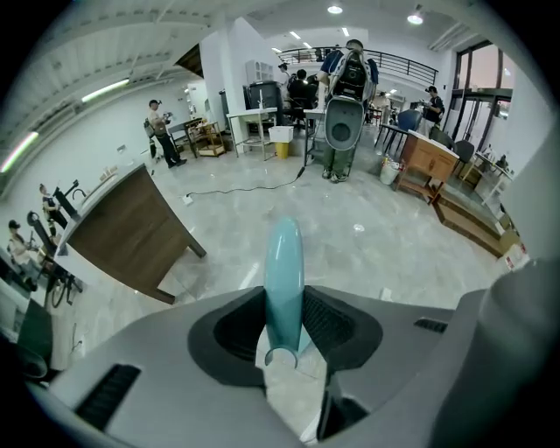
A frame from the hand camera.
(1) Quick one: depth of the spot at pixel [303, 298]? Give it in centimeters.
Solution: 8.9 centimeters
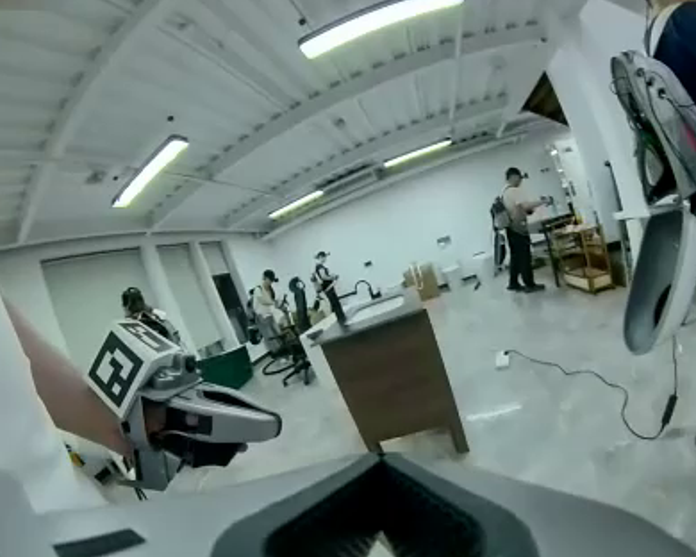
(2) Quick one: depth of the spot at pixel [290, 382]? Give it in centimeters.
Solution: 300.5 centimeters
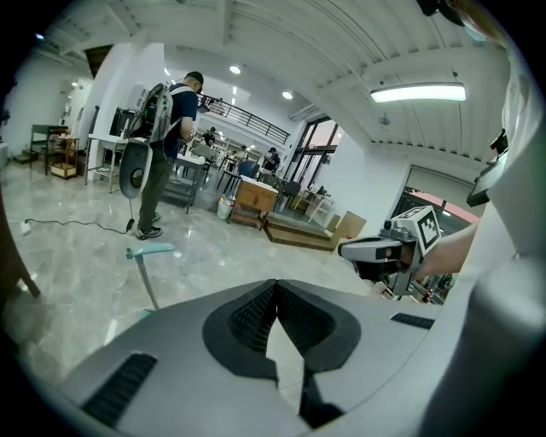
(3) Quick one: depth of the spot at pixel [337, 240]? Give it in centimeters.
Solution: 294.3 centimeters
